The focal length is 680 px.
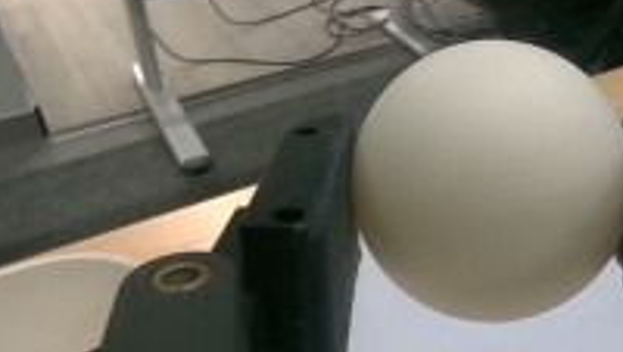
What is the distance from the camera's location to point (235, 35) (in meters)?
2.336

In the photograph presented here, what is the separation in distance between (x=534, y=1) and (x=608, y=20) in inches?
15.74

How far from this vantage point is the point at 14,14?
8.341 ft

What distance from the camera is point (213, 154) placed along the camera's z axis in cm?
178.5

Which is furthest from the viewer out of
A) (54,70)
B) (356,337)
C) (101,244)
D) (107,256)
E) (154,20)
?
(154,20)

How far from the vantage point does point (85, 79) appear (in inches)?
84.29

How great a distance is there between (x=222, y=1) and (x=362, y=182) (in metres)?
2.547

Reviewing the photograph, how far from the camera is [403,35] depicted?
221.8cm

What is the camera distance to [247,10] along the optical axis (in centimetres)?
248.8

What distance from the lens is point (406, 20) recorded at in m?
2.218

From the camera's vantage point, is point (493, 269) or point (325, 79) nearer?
point (493, 269)

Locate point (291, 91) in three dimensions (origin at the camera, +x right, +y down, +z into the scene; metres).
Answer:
(-0.048, -0.241, 2.032)

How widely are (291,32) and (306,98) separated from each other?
43.6 centimetres

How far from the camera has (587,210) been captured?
0.093 meters

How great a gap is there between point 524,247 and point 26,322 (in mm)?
188

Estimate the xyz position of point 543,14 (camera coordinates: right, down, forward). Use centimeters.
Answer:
(70.1, -49.4, 199.4)

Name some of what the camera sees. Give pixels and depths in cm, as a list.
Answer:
- white ball (493,179): 9.2 cm

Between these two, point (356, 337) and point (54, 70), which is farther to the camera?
point (54, 70)
